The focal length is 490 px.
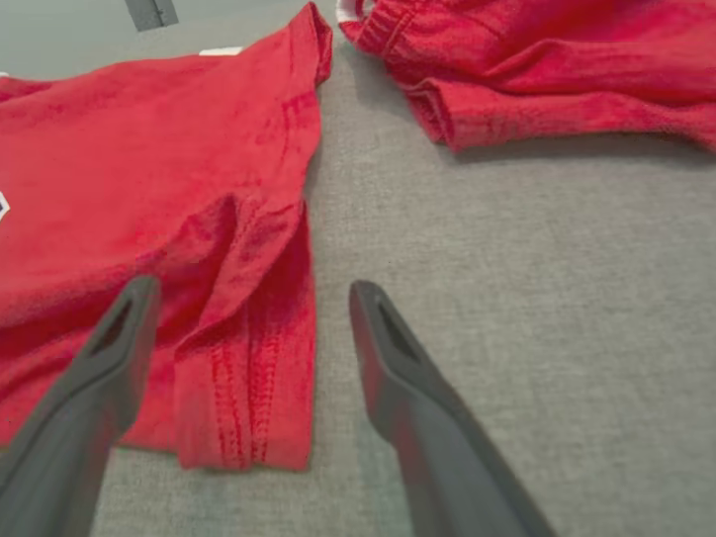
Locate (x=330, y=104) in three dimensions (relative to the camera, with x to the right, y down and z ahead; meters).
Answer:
(-0.014, -0.080, 0.239)

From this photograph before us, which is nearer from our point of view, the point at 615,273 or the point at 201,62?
the point at 615,273

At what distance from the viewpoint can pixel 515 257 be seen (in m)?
0.175

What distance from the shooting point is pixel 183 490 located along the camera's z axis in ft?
0.431

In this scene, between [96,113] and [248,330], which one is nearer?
[248,330]

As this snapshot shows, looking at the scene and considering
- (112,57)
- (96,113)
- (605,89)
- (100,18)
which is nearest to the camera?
(605,89)

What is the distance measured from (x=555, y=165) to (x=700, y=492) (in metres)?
0.116

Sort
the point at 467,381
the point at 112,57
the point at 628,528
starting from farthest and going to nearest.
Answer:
the point at 112,57
the point at 467,381
the point at 628,528

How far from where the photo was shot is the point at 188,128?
229 millimetres

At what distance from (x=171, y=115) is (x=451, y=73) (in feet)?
0.448

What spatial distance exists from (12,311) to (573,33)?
0.737ft

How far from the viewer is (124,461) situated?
0.136 m

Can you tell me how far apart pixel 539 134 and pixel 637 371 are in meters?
0.090

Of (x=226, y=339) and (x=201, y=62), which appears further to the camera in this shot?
(x=201, y=62)

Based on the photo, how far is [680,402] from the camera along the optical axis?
0.144 m

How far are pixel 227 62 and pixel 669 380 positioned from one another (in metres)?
0.237

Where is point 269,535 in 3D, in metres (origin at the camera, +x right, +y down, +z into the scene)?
(-0.023, 0.070, 0.126)

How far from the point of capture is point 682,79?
0.620 feet

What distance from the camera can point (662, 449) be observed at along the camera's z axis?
0.449 feet

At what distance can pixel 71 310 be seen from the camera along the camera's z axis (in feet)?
0.472

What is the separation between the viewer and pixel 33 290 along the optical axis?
140 mm

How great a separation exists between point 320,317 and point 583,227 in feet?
0.309

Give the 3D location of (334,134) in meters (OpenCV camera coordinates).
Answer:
(-0.011, -0.060, 0.222)
